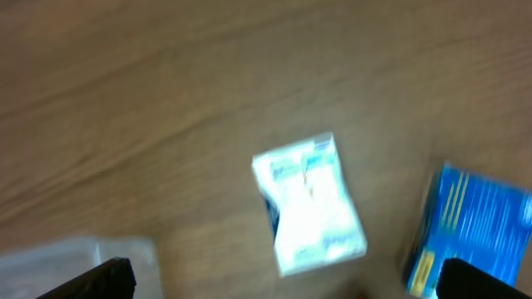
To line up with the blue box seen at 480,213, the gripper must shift right.
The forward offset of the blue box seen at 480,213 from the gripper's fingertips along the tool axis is 157 mm.
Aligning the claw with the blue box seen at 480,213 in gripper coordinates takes 169 mm right and 84 mm down.
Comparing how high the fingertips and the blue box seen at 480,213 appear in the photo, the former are lower.
